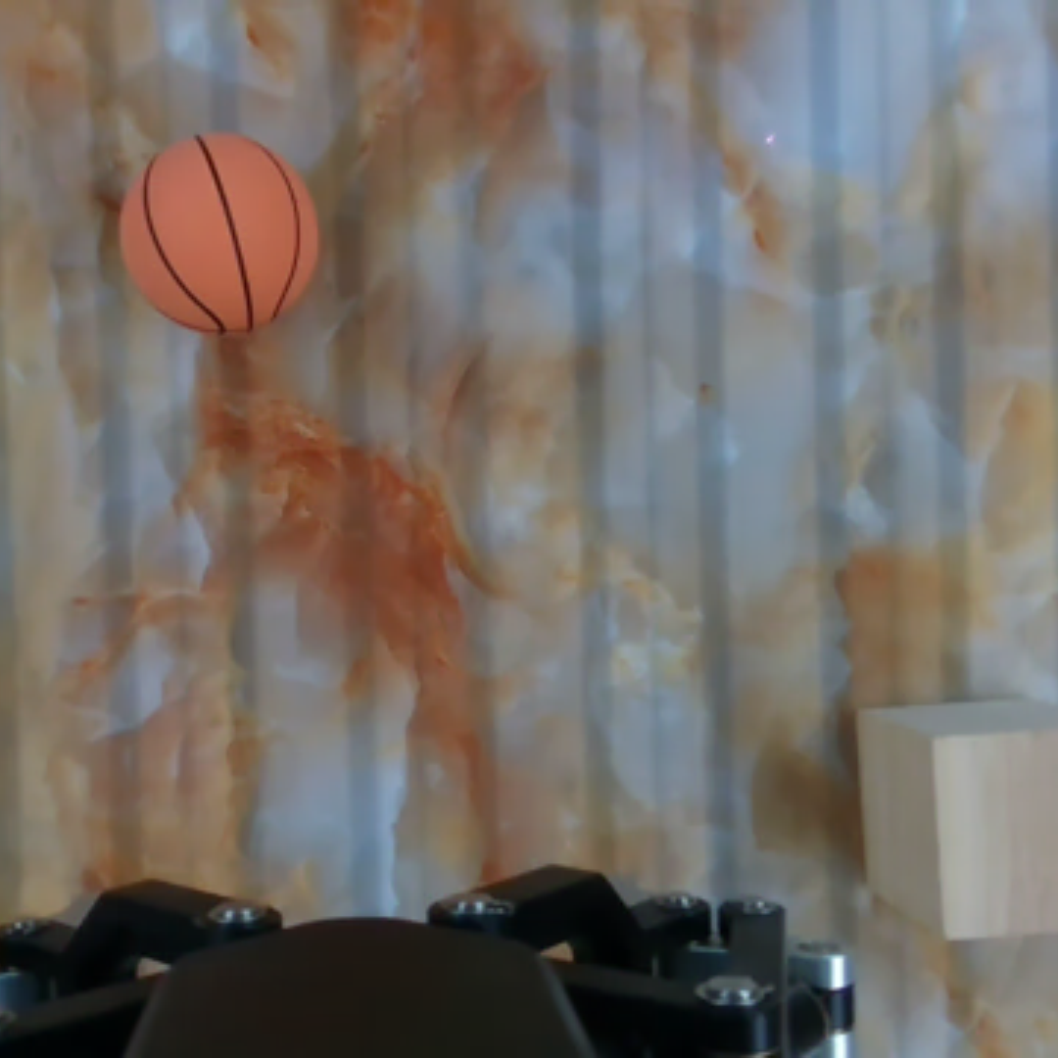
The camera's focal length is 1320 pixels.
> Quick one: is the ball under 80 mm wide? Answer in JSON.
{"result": true}
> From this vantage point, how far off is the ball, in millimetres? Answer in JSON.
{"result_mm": 388}
